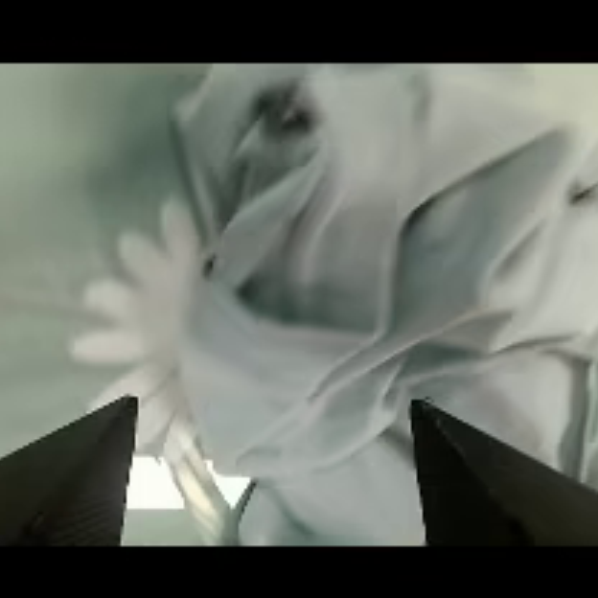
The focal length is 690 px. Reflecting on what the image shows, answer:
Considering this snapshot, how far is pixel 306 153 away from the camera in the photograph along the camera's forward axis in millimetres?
274

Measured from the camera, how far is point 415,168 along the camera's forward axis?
310mm

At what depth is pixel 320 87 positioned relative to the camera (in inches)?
10.64

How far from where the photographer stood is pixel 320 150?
27.6 cm

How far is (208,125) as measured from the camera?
250mm

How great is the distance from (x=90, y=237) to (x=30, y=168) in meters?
0.031

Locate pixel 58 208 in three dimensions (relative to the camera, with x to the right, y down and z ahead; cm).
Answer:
(-7.8, -2.9, 22.3)

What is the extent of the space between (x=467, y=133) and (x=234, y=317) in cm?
14.1

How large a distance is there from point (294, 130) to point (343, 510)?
0.590ft

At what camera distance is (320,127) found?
0.901ft

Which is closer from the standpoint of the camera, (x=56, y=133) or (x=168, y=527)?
(x=56, y=133)

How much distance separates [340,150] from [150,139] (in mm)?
81

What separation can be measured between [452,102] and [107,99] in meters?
0.160

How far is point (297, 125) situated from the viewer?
0.269 metres

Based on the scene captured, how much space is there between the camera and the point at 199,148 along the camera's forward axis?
25.0cm

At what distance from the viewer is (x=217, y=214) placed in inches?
10.23

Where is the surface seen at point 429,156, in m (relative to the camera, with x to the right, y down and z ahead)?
(0.059, -0.064, 0.314)

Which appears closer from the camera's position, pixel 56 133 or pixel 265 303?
pixel 56 133

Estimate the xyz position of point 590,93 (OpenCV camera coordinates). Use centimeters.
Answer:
(15.7, -11.0, 37.7)

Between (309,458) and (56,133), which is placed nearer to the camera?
(56,133)
